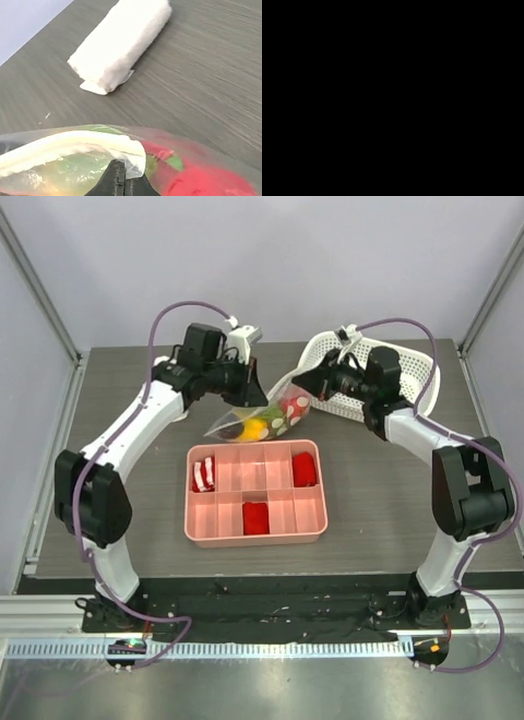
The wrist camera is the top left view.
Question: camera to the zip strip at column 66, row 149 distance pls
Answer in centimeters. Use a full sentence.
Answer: The zip strip at column 66, row 149 sits 16.1 centimeters from the camera.

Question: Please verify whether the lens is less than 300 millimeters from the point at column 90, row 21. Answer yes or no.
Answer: No

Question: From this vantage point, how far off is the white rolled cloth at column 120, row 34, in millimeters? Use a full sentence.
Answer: The white rolled cloth at column 120, row 34 is at a depth of 485 millimeters.

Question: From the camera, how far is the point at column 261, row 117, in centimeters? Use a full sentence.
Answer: The point at column 261, row 117 has a depth from the camera of 36.5 centimeters.

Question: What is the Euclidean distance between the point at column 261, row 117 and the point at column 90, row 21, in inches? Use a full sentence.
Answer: The distance from the point at column 261, row 117 to the point at column 90, row 21 is 15.8 inches.

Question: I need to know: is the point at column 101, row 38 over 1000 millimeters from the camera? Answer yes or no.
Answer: No

